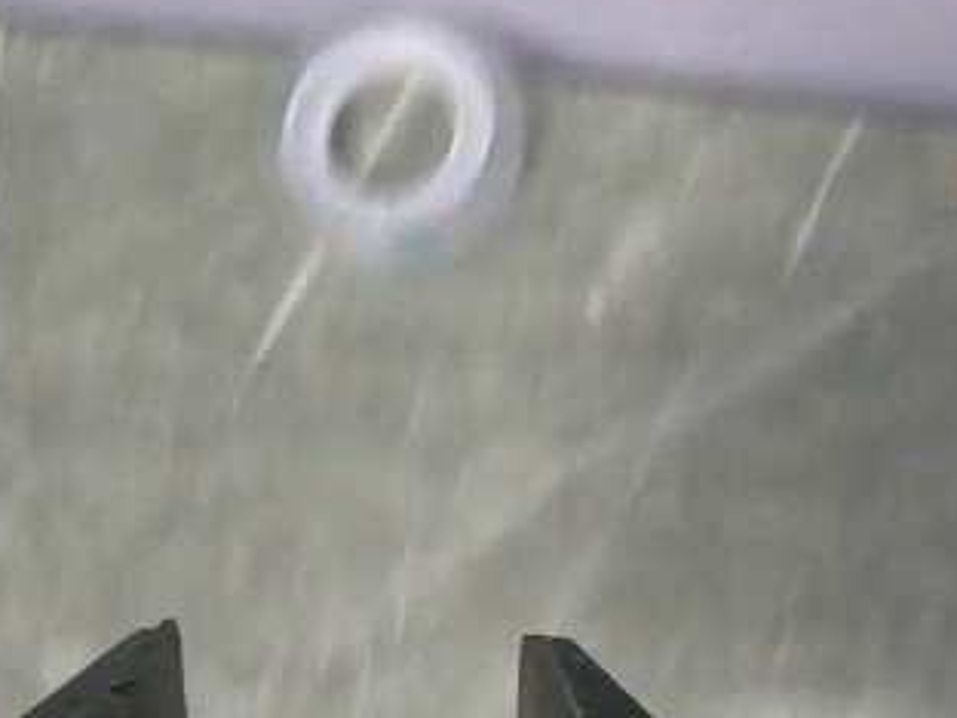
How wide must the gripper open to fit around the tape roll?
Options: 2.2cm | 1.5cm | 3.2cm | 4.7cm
4.7cm
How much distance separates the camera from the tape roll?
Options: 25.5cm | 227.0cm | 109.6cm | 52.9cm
25.5cm
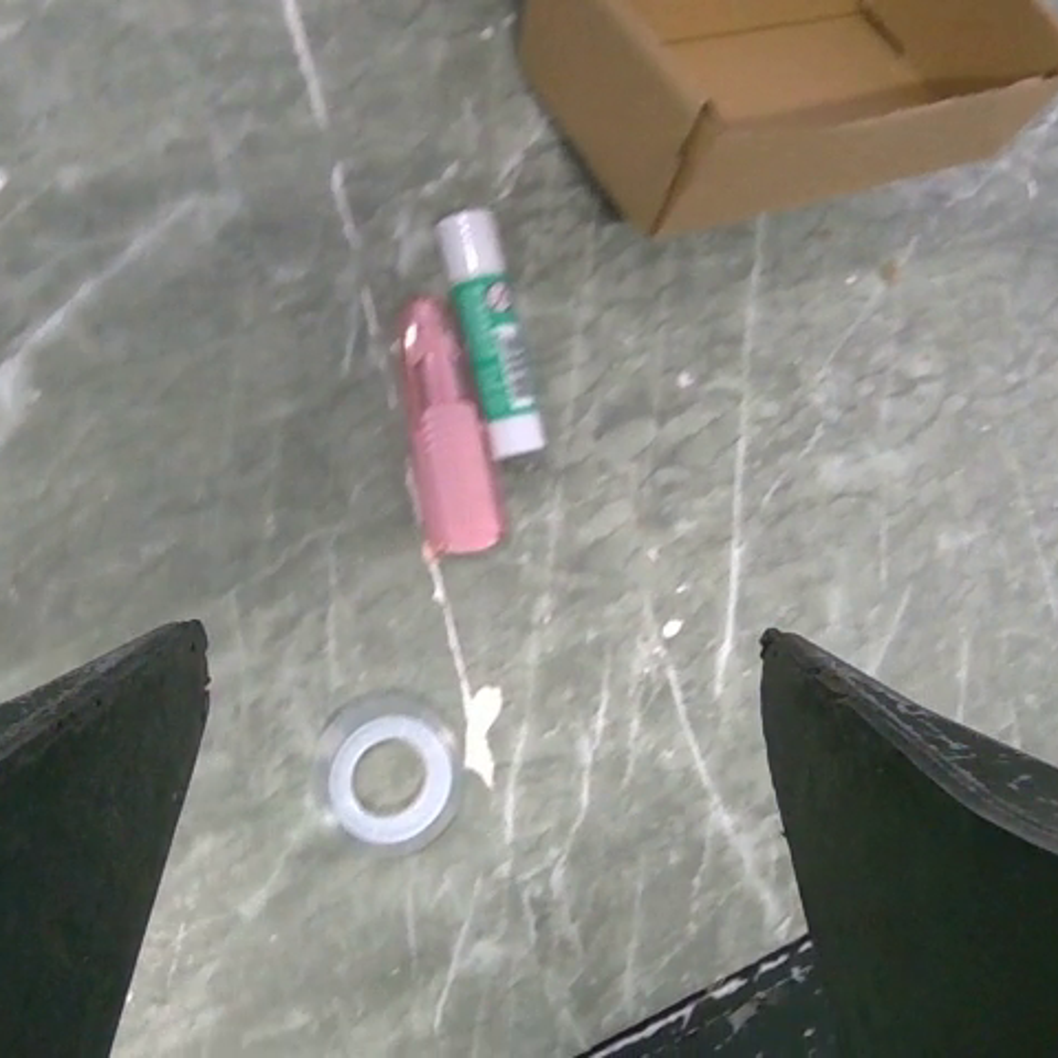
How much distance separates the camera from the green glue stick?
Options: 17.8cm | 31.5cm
31.5cm
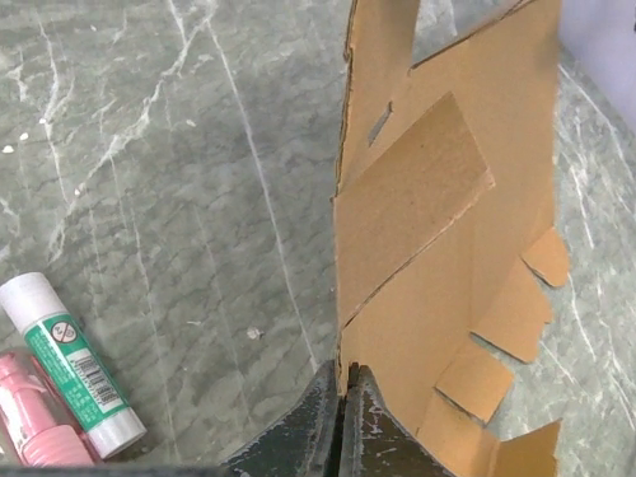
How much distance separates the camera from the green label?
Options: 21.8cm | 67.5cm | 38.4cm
21.8cm
